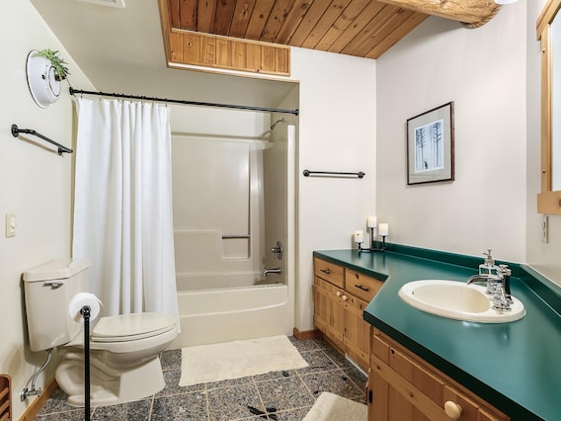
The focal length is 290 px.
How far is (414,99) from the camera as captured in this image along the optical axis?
7.63 ft

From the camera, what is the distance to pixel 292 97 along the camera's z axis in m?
2.77

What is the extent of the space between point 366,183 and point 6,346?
8.78ft

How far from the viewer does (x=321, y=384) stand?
6.20ft

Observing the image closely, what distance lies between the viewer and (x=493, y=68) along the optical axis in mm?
1746

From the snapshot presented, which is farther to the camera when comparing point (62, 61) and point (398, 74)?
point (398, 74)

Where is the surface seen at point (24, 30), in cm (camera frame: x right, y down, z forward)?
(-134, -94, 148)

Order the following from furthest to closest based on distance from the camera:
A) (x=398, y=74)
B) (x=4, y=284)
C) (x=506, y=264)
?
(x=398, y=74)
(x=506, y=264)
(x=4, y=284)

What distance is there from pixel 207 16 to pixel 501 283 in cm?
240

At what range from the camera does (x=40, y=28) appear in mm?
1646

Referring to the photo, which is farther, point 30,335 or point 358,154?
point 358,154

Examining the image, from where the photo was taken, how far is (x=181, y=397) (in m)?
1.75

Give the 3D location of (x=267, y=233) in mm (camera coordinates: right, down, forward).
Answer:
(-161, 271, 3442)

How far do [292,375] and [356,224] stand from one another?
1.35 meters

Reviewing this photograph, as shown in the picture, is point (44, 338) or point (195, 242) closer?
point (44, 338)

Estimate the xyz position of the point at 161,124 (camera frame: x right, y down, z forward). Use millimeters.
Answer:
(-910, -660, 2212)

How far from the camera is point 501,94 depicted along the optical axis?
5.59 feet

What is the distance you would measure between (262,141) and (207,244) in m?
1.38

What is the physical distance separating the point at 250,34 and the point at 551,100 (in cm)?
203

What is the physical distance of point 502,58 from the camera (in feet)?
5.57

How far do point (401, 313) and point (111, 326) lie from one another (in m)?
1.64

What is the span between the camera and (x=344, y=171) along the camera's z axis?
8.81 ft

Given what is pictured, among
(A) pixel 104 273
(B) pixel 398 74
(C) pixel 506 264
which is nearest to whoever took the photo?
(C) pixel 506 264
